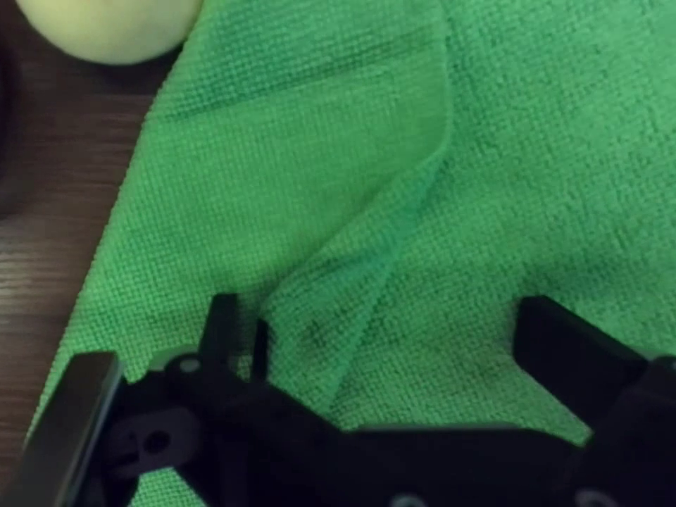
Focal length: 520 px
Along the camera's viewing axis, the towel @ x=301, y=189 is 15.5 cm out.
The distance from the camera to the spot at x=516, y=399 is 15.8 cm.
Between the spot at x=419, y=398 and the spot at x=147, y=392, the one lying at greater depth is the spot at x=419, y=398.
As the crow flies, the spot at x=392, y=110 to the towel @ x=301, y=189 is 3.6 cm.
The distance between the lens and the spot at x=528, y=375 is 15.9 cm.
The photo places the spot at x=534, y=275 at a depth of 15.7 cm.
